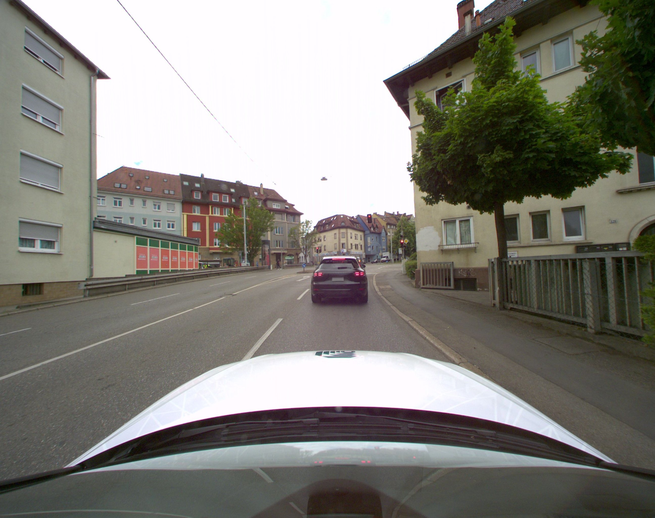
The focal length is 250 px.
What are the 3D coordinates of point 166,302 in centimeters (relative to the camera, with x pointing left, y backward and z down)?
(636, -941, 170)

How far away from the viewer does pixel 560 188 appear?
5014 mm

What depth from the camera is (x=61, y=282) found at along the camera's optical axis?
11823mm

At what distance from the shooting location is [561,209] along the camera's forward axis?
8.58m

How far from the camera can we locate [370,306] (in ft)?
25.8

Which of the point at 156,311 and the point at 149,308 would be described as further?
the point at 149,308

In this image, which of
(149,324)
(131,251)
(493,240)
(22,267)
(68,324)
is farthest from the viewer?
(131,251)

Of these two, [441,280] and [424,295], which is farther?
[441,280]

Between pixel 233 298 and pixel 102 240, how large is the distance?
10289 mm

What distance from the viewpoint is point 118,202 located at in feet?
151

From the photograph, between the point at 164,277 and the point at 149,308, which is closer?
the point at 149,308

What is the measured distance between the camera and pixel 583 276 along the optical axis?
3.77 meters

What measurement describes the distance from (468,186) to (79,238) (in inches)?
697

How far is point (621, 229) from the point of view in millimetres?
7653

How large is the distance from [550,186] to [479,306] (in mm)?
3058

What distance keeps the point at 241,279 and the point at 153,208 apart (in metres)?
39.3

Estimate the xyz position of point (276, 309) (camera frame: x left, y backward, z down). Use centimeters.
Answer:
(171, -758, 158)

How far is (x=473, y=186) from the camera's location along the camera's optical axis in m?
5.40

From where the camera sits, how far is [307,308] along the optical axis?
7.59 metres

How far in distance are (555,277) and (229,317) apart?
24.1 ft

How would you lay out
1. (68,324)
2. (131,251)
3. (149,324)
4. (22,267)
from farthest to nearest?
(131,251)
(22,267)
(68,324)
(149,324)

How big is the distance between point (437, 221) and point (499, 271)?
549 cm

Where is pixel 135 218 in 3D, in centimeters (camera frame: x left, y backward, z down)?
(3539, -4421, -689)
